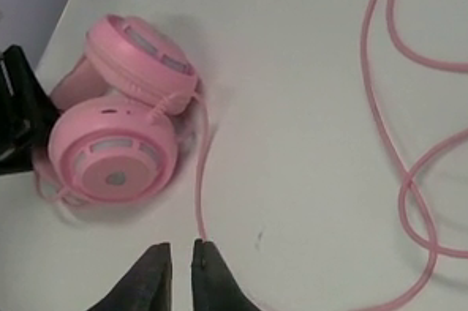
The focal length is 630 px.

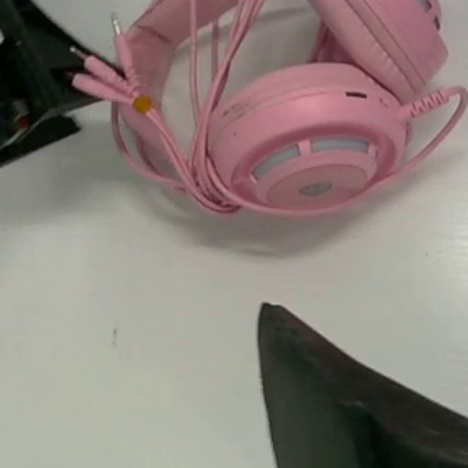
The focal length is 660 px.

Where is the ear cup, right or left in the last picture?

right

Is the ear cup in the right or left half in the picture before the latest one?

left

